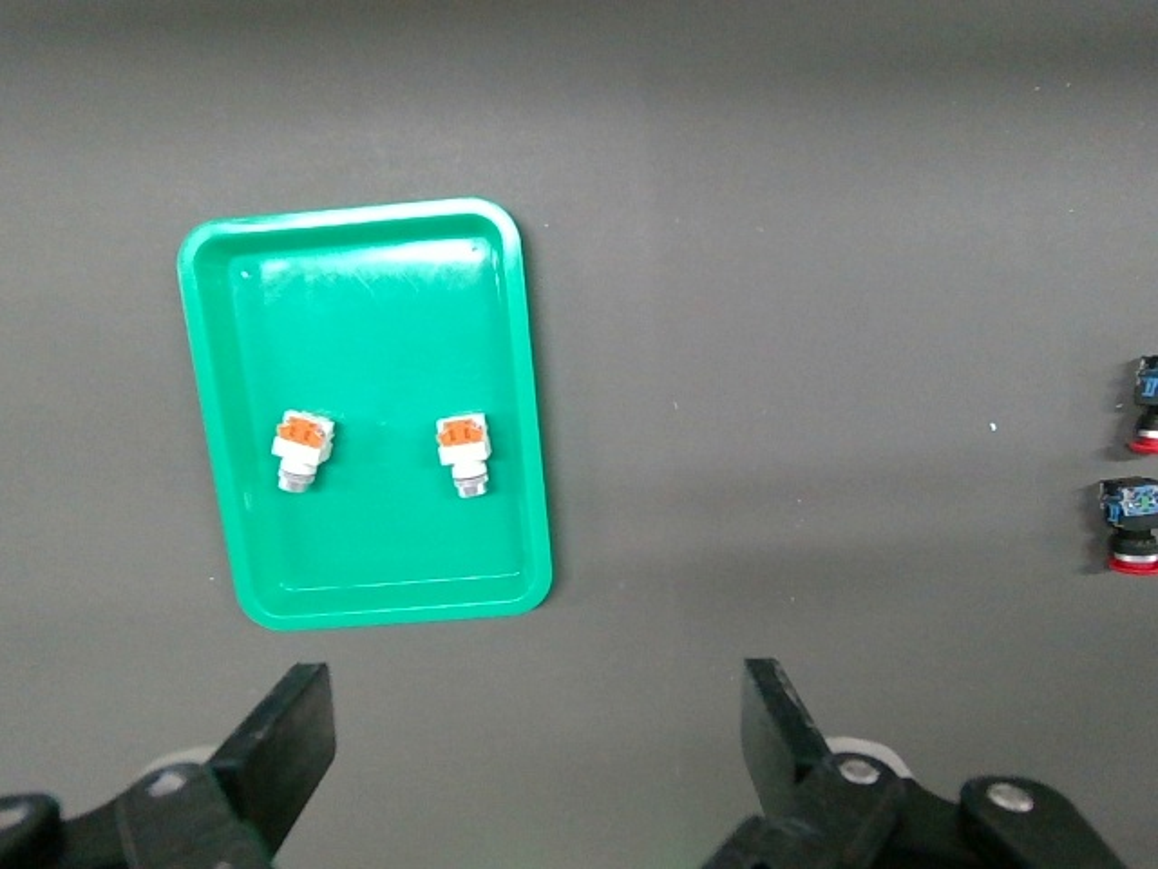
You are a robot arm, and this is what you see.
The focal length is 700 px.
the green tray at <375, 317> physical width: 10.3in
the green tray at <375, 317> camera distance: 22.2in
